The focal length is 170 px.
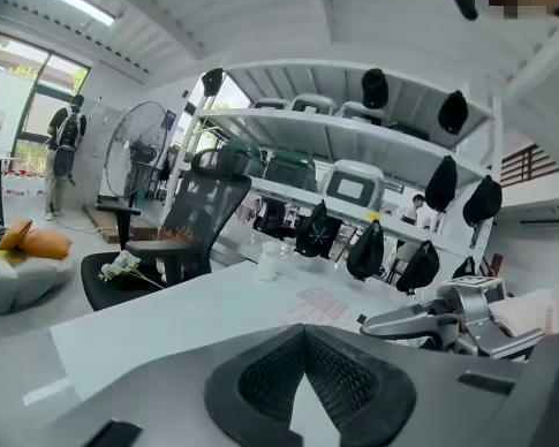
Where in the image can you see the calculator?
(325, 301)

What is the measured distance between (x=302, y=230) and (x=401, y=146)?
0.684 m

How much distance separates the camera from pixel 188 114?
420.4 centimetres

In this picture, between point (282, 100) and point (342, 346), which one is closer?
point (342, 346)

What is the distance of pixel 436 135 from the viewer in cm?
97.1

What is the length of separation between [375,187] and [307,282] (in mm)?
569

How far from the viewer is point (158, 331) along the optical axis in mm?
234

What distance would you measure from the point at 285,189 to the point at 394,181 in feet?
3.103

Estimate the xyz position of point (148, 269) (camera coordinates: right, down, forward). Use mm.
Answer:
(-616, 196, 703)

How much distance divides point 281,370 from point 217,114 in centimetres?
139.1

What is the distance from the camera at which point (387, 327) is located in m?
0.151

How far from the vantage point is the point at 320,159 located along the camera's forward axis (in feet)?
4.659

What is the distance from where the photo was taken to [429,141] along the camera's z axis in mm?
772

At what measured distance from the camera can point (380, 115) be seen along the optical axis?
2.778 ft

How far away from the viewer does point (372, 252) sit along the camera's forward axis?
2.166 ft

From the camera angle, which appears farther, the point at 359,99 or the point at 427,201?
the point at 359,99

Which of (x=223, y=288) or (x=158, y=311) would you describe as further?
(x=223, y=288)

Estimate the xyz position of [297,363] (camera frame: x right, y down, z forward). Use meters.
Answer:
(0.009, 0.085, 0.086)
